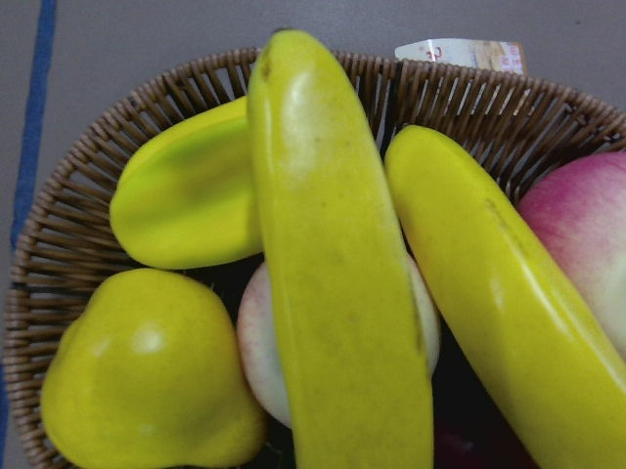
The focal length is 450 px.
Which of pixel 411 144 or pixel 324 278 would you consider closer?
pixel 324 278

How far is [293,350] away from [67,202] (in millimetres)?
131

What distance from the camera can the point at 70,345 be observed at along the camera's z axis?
0.514ft

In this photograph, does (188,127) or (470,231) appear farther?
(188,127)

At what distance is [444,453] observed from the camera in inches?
6.46

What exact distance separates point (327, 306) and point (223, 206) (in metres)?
0.065

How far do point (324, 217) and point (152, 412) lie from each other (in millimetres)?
86

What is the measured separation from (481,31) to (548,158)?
84 millimetres

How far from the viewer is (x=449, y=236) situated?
15.4 centimetres

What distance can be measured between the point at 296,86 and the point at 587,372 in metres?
0.114

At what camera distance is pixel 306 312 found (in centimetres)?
12.4

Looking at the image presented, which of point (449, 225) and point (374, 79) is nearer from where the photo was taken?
point (449, 225)

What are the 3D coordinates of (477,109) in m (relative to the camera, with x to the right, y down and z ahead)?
(0.075, -0.056, 0.207)

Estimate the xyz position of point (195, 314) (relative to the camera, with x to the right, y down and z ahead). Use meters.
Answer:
(-0.042, 0.029, 0.159)

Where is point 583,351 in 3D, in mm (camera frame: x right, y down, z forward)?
(76, 33, 127)

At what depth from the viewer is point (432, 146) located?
6.93 inches

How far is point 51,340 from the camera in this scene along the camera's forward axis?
19.1cm

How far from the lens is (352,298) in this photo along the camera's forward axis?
123 mm

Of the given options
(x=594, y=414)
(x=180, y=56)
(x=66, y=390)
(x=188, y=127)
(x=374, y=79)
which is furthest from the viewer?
(x=180, y=56)

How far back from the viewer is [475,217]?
151 mm

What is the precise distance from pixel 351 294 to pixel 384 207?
2.7 centimetres

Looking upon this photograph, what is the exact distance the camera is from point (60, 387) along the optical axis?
15.0 centimetres

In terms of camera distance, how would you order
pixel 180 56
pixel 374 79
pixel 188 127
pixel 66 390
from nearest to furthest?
pixel 66 390, pixel 188 127, pixel 374 79, pixel 180 56
